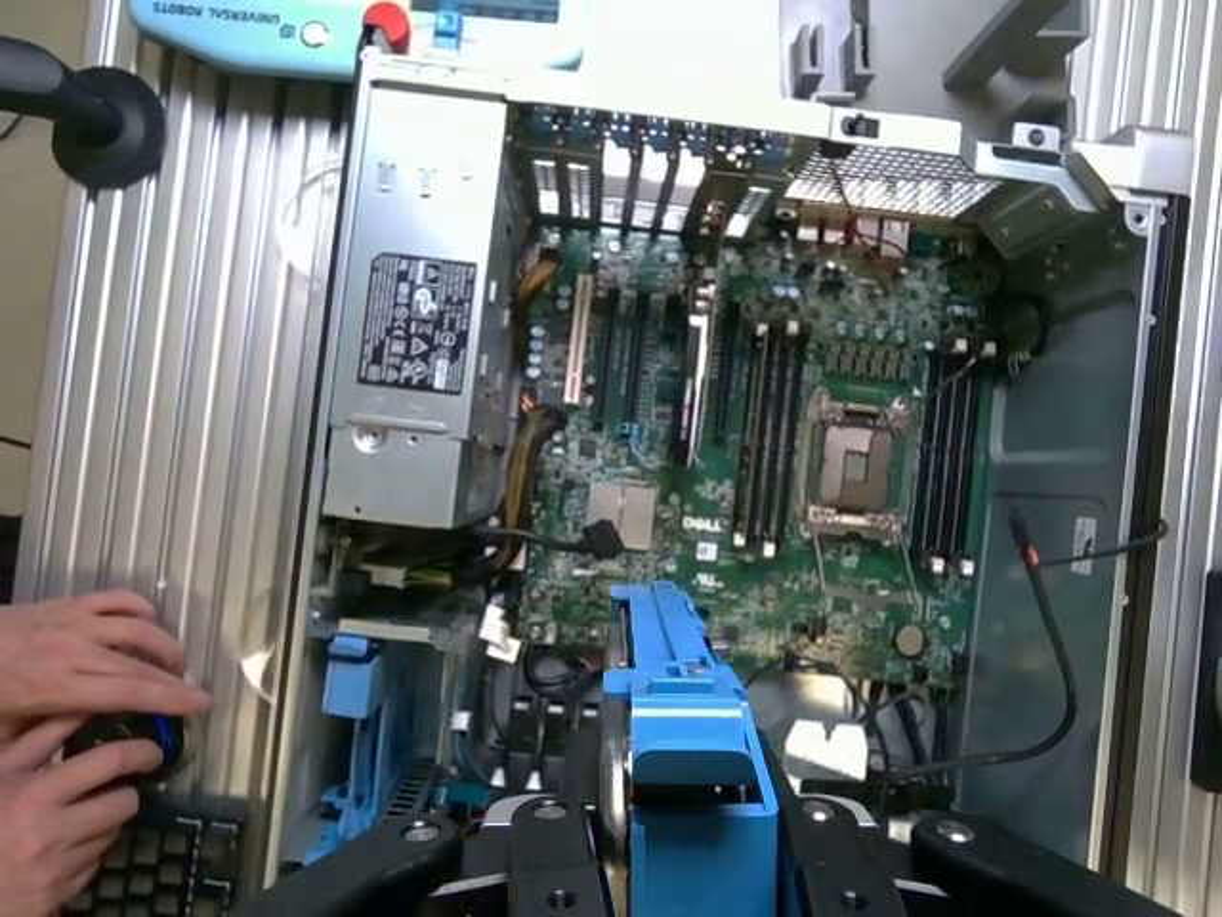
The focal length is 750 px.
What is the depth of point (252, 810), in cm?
52.1
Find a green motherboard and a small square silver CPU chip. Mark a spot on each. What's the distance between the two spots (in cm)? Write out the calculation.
Green motherboard: pixel (829, 409), depth ≈ 51.1 cm
Small square silver CPU chip: pixel (625, 505), depth ≈ 50.0 cm
Offset across the image ≈ 15.4 cm
Depth offset = 51.1 - 50.0 = 1.1 cm
Total distance = √(offset across the image² + depth offset²) = √(15.4² + 1.1²) = 15.4 cm
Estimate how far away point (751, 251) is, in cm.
51.4
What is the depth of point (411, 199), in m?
0.361
